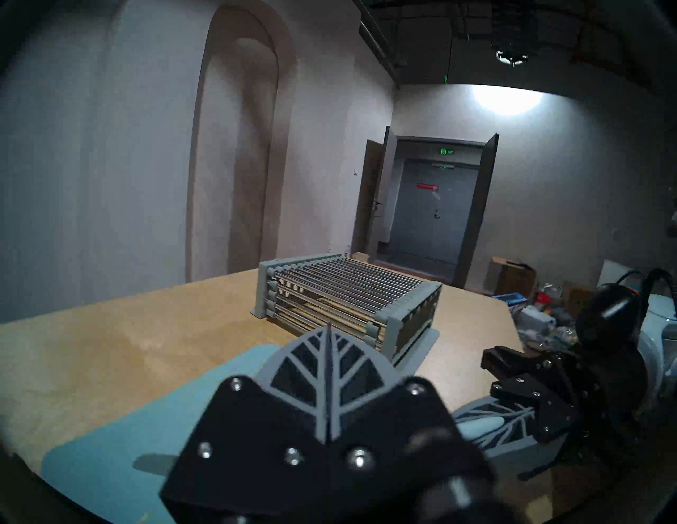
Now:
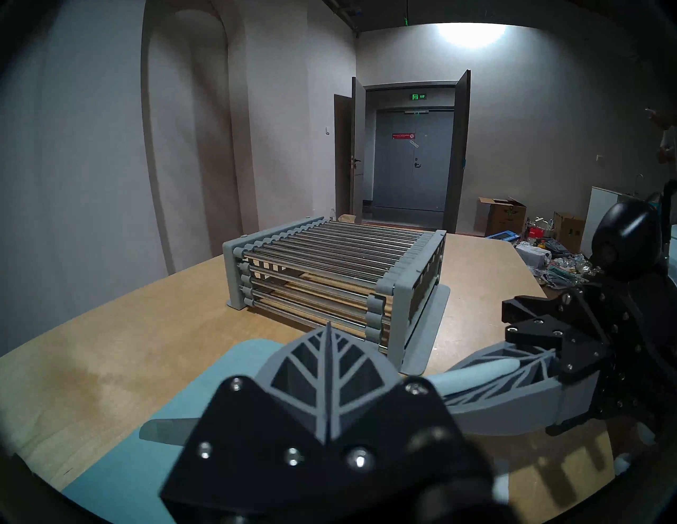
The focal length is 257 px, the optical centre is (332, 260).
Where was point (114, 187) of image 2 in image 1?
[154, 189]
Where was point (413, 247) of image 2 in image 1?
[410, 291]
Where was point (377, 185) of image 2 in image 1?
[394, 229]
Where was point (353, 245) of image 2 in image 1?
[362, 281]
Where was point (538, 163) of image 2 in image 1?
[554, 230]
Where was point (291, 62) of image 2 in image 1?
[333, 105]
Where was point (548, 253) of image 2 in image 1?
[553, 320]
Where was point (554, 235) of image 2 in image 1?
[562, 304]
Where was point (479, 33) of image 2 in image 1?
[514, 99]
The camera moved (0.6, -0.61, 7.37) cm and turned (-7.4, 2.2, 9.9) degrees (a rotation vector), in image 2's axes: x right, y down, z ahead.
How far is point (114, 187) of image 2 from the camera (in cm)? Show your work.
Same point in image 1: (154, 189)
Lens distortion: too large to triangulate
Depth ≈ 104.3 cm
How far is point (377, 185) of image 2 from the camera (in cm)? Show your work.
Same point in image 1: (394, 229)
Lens distortion: small
With the camera's turn undone = (394, 229) rotated by (7.4, -2.2, -9.9) degrees = (376, 185)
Shift in x = 376 - 377 = -1 px, too small to triangulate
Depth ≈ 573.6 cm
